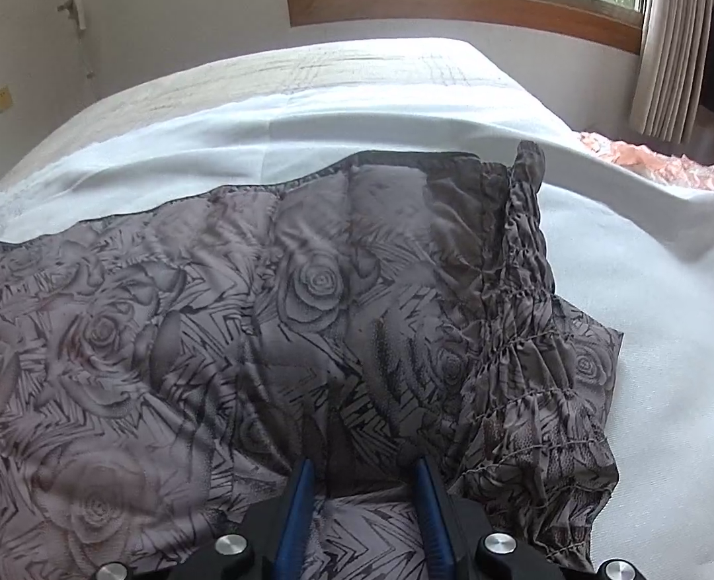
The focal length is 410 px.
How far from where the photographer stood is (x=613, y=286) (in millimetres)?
193

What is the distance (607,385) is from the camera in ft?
0.420

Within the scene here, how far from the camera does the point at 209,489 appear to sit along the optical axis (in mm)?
106

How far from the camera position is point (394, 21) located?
1.276 meters

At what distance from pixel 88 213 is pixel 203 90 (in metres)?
0.378

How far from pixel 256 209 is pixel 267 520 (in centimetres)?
14.1

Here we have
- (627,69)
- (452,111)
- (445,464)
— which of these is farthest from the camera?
(627,69)

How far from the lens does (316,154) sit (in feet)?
1.032

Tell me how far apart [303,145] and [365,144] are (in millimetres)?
53

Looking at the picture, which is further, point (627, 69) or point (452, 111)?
point (627, 69)

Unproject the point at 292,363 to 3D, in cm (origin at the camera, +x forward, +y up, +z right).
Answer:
(12.7, -2.3, -2.1)

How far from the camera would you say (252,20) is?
1269 millimetres

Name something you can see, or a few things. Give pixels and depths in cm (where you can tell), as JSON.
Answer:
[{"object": "shirred sleeve", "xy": [524, 377], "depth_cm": 11.2}, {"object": "jacket", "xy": [134, 345]}]

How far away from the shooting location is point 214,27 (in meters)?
1.264

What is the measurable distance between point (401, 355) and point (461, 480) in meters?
0.043

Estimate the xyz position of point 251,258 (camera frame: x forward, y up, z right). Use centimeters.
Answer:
(16.0, 1.3, -4.2)

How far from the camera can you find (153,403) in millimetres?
119

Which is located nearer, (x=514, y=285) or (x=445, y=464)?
(x=445, y=464)
